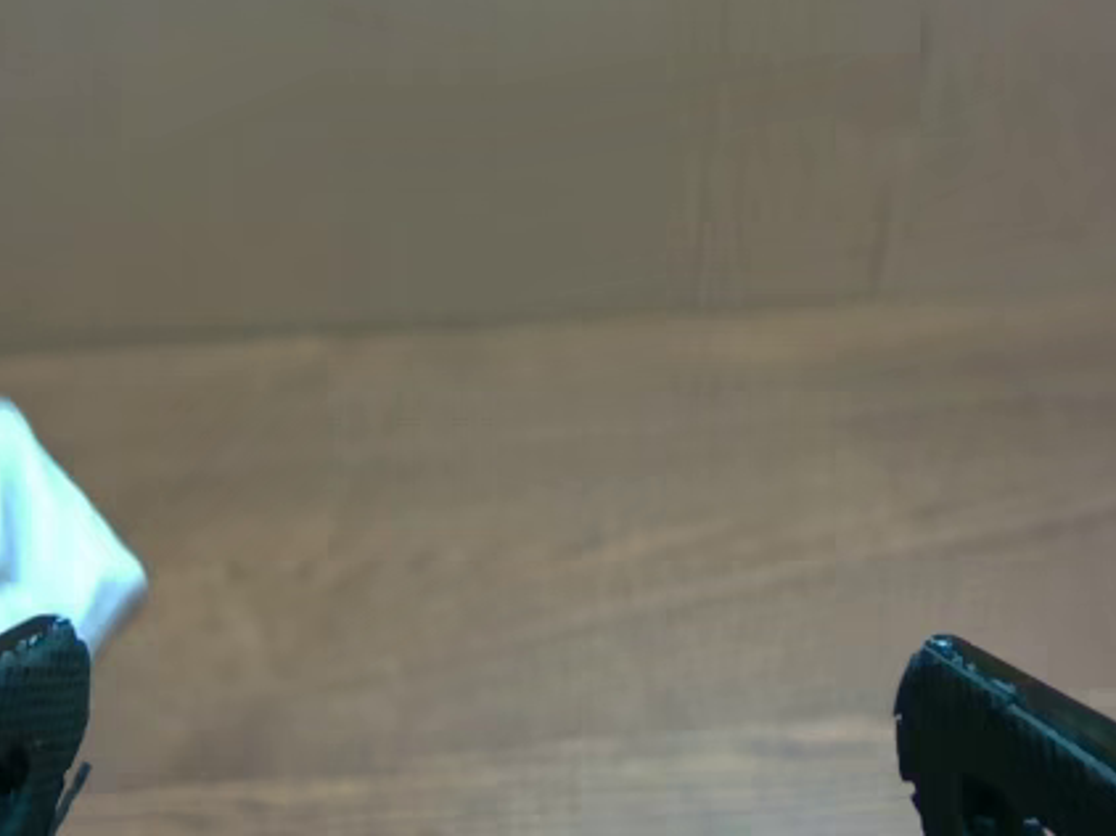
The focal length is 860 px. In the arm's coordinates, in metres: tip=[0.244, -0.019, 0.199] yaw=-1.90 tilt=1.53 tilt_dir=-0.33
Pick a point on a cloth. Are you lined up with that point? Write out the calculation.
Cloth: at (40, 562)
Going straight down, the gripper lands: below the image
Gap right in the image ≈ -0.201 m
Gap up in the image ≈ 0.219 m
Image right, in the arm's axes = (cos(yaw), sin(yaw)) = (cos(-1.90), sin(-1.90)) = (-0.323, -0.946)
Image up, in the arm's axes = (-sin(yaw), cos(yaw)) = (0.946, -0.323)
Move = gap right × image right + gap up × image up = -0.201 × (-0.323, -0.946) + 0.219 × (0.946, -0.323) = (0.272, 0.119) m
New position = tip + move = (0.244, -0.019) + (0.272, 0.119) = (0.516, 0.100) m
Length of the move = √(0.272² + 0.119²) = 0.297 m
Lined up (within 0.02 m)? 0.297 ≥ 0.02, so no
